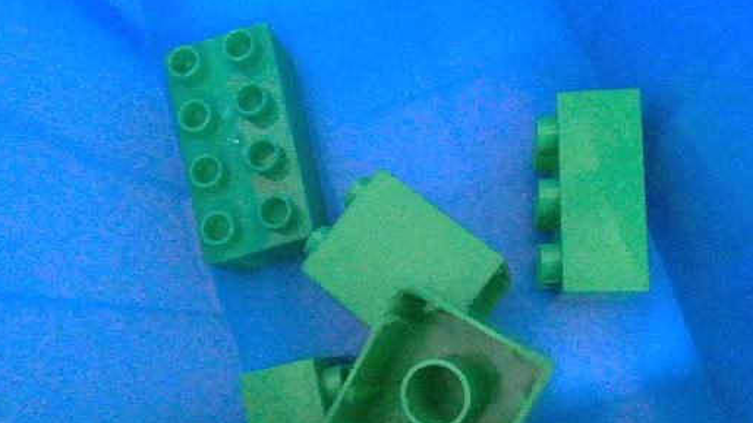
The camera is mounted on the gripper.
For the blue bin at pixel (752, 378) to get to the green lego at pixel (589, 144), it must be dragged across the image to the left.
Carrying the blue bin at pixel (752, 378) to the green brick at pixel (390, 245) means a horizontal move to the left in the frame.
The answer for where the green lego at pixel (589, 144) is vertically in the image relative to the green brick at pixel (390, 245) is up.
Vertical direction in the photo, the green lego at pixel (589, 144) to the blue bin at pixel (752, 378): down.
